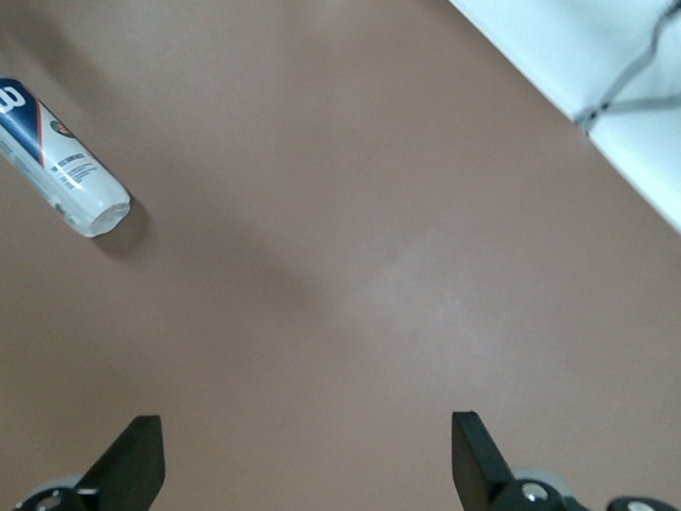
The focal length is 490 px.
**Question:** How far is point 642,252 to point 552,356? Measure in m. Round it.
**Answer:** approximately 0.17 metres

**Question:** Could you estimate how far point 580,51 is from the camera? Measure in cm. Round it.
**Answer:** approximately 57 centimetres

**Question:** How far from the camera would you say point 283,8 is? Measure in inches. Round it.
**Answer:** approximately 25 inches

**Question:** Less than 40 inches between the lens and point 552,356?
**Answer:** yes

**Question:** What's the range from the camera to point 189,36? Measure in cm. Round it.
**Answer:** approximately 63 centimetres

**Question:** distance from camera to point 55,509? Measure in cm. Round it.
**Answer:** approximately 10 centimetres

